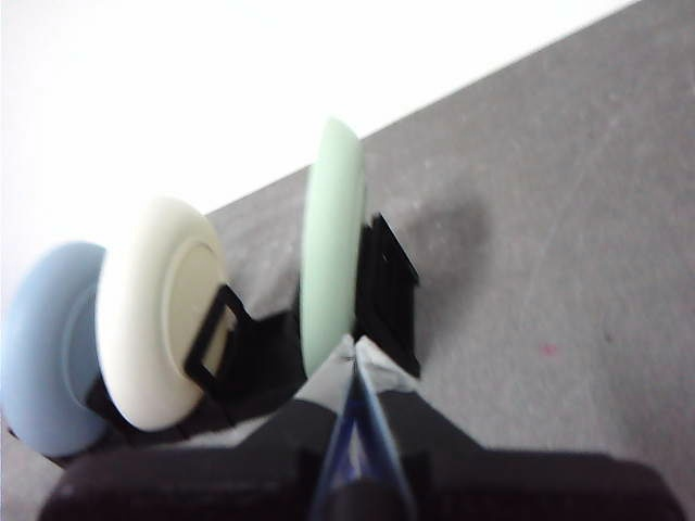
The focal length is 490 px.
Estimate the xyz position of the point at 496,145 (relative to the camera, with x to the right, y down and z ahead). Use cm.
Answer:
(16.0, -12.9, 56.0)

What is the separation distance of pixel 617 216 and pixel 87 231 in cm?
93.7

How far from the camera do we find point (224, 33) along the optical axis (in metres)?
0.710

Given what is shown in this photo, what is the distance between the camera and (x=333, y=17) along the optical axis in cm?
68.4

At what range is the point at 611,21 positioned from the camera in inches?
25.17

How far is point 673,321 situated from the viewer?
0.973ft

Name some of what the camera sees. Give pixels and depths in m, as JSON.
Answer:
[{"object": "cream-white plate", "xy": [158, 315], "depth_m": 0.362}, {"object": "pale green plate", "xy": [328, 244], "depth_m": 0.285}]

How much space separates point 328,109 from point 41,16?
0.437 meters

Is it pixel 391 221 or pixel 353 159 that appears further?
pixel 391 221

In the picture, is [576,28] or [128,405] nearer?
[128,405]

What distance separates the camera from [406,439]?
0.082m

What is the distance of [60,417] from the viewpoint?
41.7 cm

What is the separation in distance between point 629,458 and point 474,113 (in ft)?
1.616

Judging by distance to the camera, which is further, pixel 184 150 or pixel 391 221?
pixel 184 150

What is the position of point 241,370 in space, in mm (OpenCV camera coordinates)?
(-110, 107, 470)

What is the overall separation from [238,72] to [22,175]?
46.9 cm

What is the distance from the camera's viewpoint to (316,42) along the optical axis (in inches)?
27.84

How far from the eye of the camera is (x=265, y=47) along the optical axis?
71.8 cm
